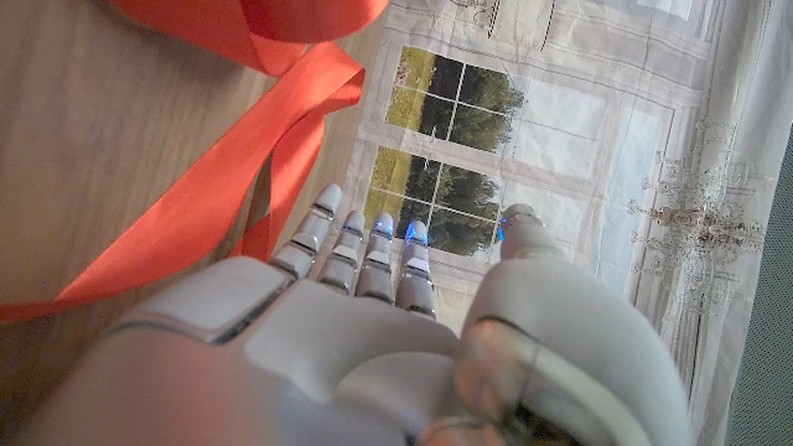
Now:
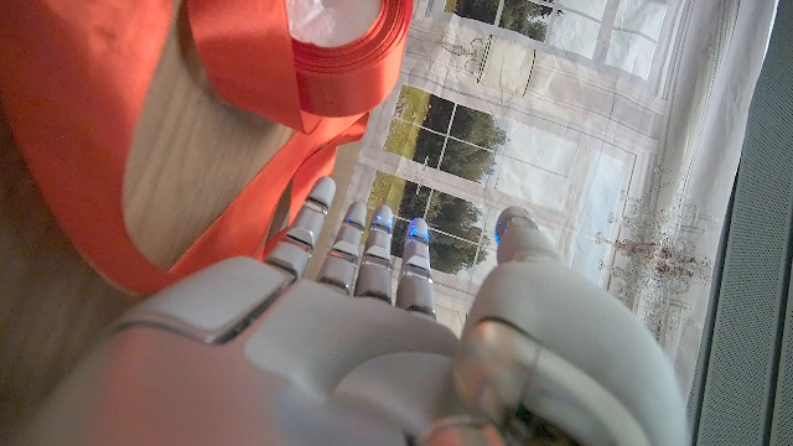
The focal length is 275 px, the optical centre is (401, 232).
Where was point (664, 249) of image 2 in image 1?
[707, 216]
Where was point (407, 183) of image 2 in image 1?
[413, 159]
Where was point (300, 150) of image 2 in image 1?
[281, 114]
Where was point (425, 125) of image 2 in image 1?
[431, 91]
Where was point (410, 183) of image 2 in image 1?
[417, 158]
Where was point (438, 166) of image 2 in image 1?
[447, 137]
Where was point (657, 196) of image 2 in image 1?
[699, 155]
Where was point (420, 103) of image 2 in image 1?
[424, 66]
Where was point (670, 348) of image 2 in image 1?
[715, 325]
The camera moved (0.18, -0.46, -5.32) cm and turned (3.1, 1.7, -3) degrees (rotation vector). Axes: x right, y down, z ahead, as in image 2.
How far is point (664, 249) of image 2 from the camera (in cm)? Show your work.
Match in image 1: (707, 216)
Lens distortion: small
Without the rotation = (707, 216) rotated by (-3.1, -1.7, 3) degrees = (689, 246)
Disparity in x = 689 - 664 = 25 px
Pixels from centre = 689 - 401 = 288 px
Depth = (focal length * move right - pixels from centre * move ahead) / disparity = (275 * 0.18 - 288 * (-5.32)) / 25 = (49.5 - (-1532.16)) / 25 = 1581.66 / 25 = 63.3 cm
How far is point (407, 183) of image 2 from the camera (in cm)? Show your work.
Match in image 1: (413, 159)
Lens distortion: small
Without the rotation = (413, 159) rotated by (-3.1, -1.7, 3) degrees = (408, 175)
Disparity in y = 175 - 183 = -8 px, too small to triangulate
Estimated depth ~ 59.2 cm
